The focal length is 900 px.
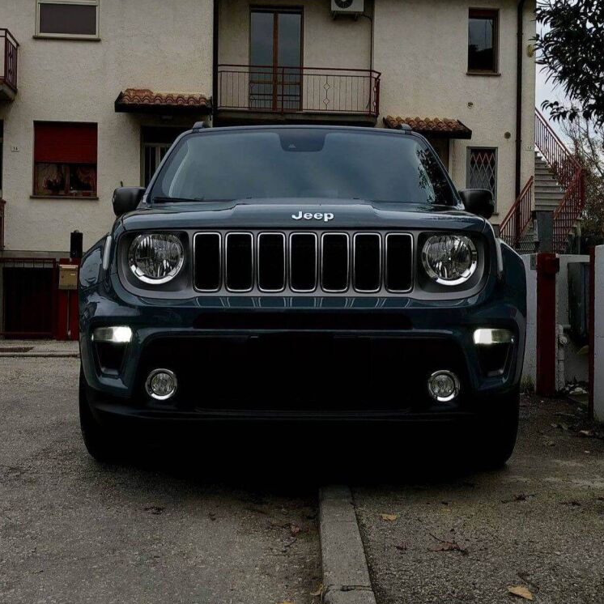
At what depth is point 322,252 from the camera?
400cm

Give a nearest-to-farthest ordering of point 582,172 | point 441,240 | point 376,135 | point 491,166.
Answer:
point 441,240 < point 376,135 < point 582,172 < point 491,166

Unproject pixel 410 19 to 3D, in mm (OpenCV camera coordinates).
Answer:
(2677, -6957, 22078)

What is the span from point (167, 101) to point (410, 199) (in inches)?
605

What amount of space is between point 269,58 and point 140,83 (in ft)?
12.0

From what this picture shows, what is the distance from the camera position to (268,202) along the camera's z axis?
14.5ft

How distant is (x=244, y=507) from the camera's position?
4.11 meters

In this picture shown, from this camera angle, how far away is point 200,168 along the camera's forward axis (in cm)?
530

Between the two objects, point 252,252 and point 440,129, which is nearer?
point 252,252

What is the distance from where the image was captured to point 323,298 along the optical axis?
12.9 ft

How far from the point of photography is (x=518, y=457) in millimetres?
5152

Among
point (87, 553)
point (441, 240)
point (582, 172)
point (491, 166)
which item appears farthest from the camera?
point (491, 166)

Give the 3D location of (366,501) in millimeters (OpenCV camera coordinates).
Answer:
(294, 912, 4105)

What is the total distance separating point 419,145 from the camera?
566 cm

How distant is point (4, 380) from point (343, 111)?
46.0 feet

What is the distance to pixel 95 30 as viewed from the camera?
2030 centimetres

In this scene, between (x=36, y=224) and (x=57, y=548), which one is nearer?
(x=57, y=548)

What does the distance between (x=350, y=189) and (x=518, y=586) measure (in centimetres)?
270

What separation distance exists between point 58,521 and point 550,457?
278 centimetres

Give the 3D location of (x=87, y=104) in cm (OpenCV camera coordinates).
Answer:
(-482, -446, 2022)

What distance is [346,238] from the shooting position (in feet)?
13.2

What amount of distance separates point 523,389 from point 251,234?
486 cm

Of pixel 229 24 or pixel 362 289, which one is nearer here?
pixel 362 289
